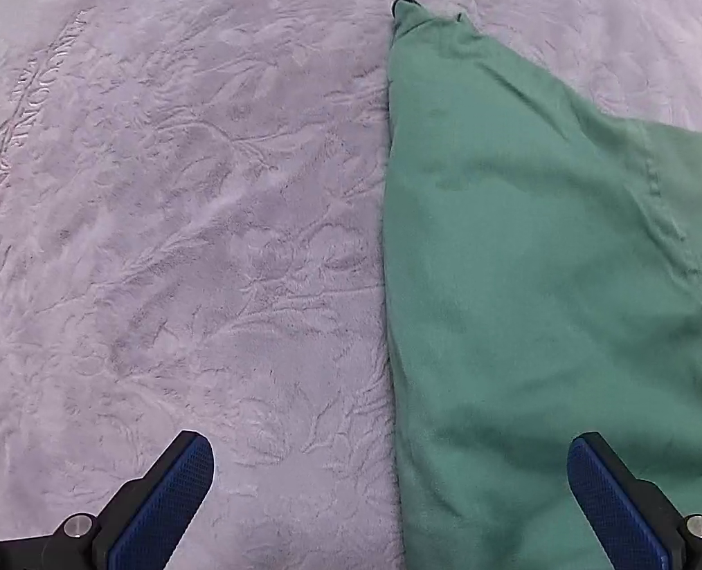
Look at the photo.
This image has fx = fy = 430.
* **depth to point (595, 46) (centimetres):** 29.6
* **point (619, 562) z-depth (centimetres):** 6.5
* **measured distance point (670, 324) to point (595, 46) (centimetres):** 26.6
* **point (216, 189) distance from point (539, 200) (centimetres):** 19.7
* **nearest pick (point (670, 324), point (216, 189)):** point (670, 324)
